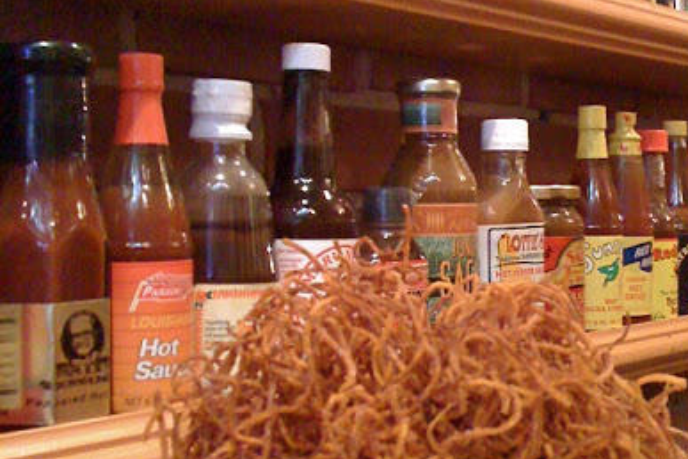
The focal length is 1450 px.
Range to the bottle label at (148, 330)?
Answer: 70.2 centimetres
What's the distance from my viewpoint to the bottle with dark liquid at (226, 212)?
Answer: 76.9 centimetres
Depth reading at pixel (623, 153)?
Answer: 106.1 centimetres
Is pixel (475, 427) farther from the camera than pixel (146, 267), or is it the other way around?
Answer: pixel (146, 267)
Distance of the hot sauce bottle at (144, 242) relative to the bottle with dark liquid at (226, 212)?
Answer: 5.8 centimetres
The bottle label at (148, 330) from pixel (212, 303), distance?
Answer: 4.4 centimetres
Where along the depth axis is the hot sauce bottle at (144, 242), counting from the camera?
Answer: 72.4 centimetres
